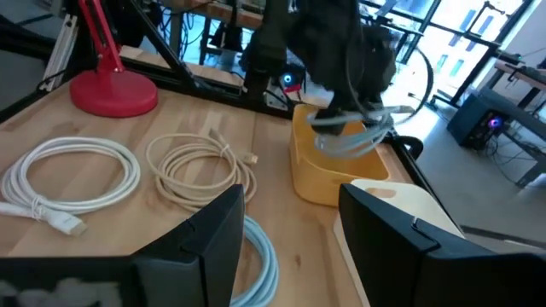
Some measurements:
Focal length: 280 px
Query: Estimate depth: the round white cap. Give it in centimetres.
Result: not in the image
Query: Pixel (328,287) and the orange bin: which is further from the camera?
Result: orange bin
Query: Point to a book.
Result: not in the image
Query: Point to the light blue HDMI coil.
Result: (351,137)
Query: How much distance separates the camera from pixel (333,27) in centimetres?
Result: 29.9
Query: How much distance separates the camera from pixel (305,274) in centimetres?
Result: 34.5
